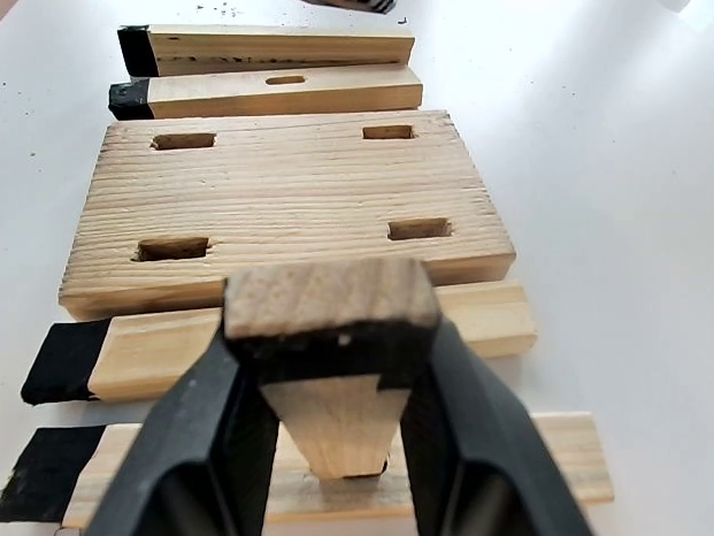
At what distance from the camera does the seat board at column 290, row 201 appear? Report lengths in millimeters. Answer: 188
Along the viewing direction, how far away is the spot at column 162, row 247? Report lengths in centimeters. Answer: 16.5
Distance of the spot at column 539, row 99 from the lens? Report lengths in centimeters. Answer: 30.4
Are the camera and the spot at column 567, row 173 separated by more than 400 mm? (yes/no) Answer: No.
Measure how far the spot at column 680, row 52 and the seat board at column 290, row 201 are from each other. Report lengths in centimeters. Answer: 44.0
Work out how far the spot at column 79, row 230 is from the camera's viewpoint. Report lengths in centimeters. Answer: 16.6
